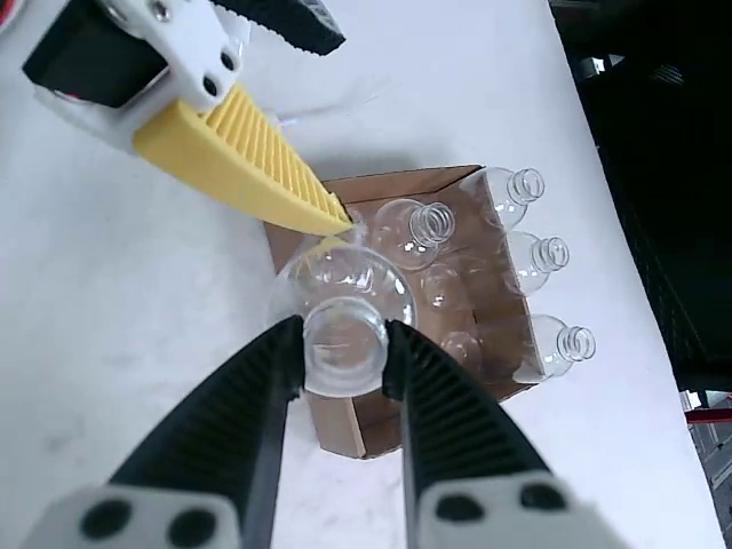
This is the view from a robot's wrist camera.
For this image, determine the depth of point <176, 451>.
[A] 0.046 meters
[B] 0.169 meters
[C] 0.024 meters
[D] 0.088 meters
D
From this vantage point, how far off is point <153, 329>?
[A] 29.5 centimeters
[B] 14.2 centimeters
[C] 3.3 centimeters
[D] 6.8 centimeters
A
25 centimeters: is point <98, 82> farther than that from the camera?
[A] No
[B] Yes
A
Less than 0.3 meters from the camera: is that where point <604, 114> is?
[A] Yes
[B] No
B
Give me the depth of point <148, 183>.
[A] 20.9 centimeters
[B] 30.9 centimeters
B
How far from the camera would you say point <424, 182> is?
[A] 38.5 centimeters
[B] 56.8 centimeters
A
